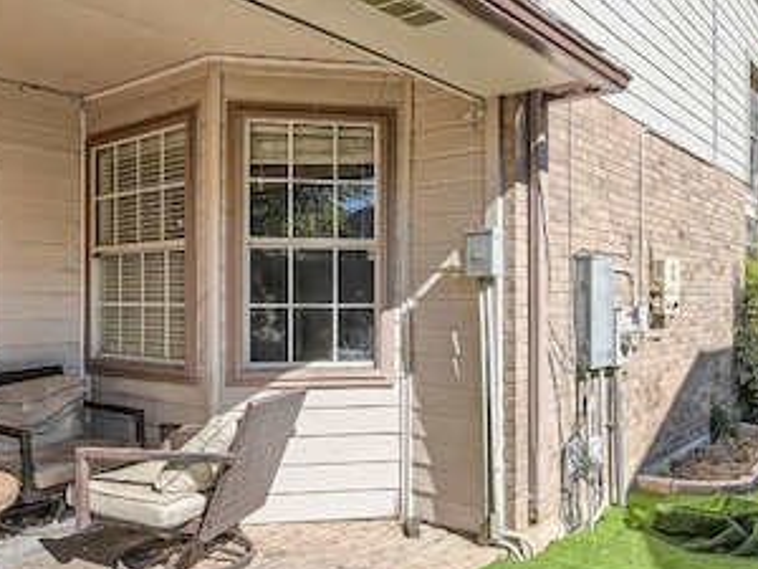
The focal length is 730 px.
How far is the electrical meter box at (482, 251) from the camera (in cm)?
463.7
